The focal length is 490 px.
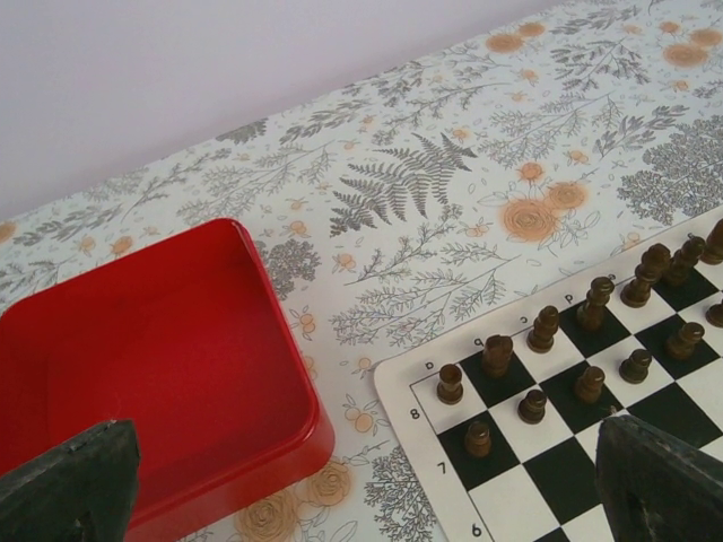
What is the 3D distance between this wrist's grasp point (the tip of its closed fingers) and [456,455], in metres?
0.224

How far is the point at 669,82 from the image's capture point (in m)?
0.473

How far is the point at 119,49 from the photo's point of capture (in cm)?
43.3

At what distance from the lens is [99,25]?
0.413m

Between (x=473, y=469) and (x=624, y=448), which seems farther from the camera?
(x=473, y=469)

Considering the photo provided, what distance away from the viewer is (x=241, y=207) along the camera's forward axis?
0.451 m

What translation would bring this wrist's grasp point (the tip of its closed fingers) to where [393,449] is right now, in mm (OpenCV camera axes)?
(19, 77, 209)

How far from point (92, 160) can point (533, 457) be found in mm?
483

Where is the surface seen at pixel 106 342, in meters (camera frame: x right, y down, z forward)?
(-0.198, 0.056, 0.376)

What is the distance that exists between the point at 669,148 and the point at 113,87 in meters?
0.506

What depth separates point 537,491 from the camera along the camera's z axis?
27.9cm

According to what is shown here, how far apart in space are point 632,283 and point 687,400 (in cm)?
7.9

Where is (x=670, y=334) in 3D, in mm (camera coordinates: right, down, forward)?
(205, 42, 324)

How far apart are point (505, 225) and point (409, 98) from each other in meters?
0.195

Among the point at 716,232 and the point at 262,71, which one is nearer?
the point at 716,232

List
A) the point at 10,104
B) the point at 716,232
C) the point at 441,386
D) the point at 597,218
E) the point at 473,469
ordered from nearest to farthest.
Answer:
the point at 473,469 → the point at 441,386 → the point at 716,232 → the point at 597,218 → the point at 10,104

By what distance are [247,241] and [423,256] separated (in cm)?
13.6

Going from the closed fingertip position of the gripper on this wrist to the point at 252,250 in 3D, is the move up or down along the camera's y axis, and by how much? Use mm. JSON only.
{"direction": "up", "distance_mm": 49}

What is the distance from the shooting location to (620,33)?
0.531 m

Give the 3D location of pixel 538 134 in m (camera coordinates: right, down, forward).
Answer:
(0.164, -0.127, 0.455)

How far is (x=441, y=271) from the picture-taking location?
1.241 ft

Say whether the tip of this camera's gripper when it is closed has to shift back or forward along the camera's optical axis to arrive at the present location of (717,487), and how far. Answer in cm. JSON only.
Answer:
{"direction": "back", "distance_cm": 3.0}

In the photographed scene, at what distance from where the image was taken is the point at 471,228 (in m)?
0.400

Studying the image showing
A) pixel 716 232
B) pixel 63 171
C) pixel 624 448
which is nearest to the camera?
pixel 624 448

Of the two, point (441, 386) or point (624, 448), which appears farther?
point (441, 386)

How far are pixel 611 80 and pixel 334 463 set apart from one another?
1.465 feet

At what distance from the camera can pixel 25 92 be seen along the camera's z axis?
1.397ft
